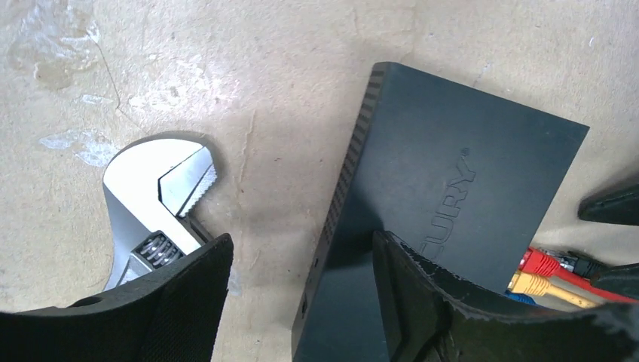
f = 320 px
Pixel 62,293 lies at roughly 170 millimeters from the camera.
From pixel 423,146 to pixel 62,293 it is 199 millimeters.
The segment joining pixel 427,58 and pixel 536,225 has a length of 97 millimeters.
A string stretched from pixel 341,170 to pixel 29,101 would measure 141 millimeters.
Measured from the camera, pixel 341,170 is 160 millimeters away.
